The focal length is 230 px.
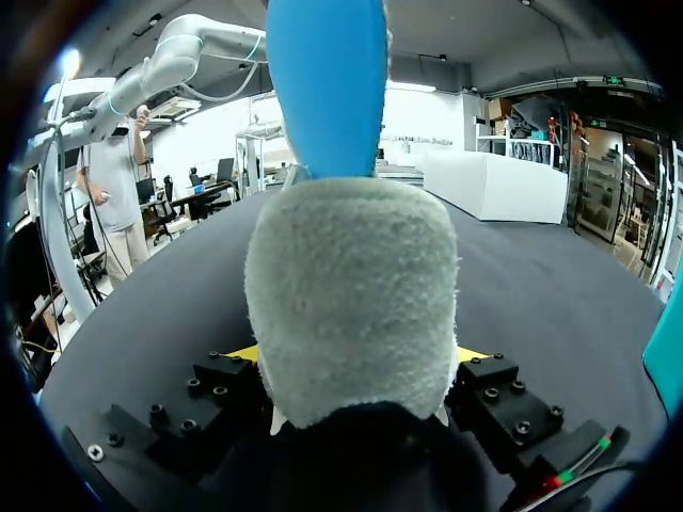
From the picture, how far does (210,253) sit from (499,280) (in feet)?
1.316

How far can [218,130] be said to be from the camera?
12.119 ft

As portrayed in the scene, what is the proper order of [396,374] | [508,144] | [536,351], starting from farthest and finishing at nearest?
[508,144]
[536,351]
[396,374]

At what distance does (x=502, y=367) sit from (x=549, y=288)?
20.8cm

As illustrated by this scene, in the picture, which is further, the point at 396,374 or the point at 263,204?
the point at 263,204

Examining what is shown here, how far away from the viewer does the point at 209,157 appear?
12.774ft

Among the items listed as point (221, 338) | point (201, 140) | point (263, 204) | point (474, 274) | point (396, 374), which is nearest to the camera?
point (396, 374)

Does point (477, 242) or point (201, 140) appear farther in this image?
point (201, 140)

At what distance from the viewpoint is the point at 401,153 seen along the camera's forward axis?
12.160 feet

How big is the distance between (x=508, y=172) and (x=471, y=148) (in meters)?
4.851

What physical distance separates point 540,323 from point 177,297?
0.373 metres

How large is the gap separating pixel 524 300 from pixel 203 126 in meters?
5.949

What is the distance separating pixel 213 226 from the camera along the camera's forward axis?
438 mm

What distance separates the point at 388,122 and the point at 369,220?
4.896 m

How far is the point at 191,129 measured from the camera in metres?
3.496

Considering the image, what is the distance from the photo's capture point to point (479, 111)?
3.633m

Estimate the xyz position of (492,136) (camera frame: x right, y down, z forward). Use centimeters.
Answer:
(272.3, -255.9, 339.3)

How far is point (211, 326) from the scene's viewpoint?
0.159 m

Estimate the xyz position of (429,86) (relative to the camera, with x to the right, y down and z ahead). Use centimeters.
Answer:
(153.8, -376.1, 352.3)

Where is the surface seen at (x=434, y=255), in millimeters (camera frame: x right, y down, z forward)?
(21, -2, 58)

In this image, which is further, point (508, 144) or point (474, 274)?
point (508, 144)

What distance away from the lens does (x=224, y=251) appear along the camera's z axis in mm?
304

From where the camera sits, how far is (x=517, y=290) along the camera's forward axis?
19.1cm
